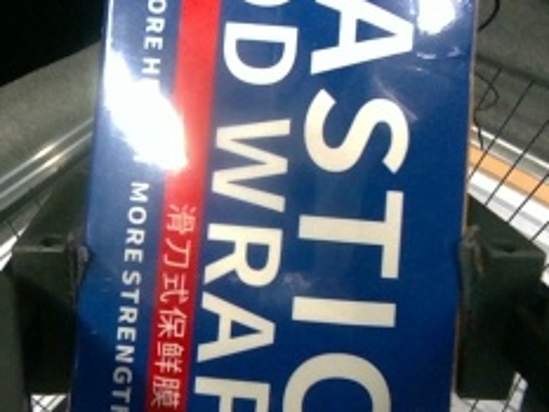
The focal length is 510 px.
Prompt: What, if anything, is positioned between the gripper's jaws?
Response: A blue printed box

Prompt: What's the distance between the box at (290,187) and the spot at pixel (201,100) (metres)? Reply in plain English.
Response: A string stretched from the box at (290,187) to the spot at pixel (201,100) would measure 0.017 meters.

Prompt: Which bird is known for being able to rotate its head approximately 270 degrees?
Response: The owl

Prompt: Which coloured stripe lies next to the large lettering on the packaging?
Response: A red stripe

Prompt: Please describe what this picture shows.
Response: The picture shows a close view of a glossy blue box of food wrap with white lettering and a red stripe bearing Chinese characters, situated between two dark gripper jaws, with wire mesh visible in the background.

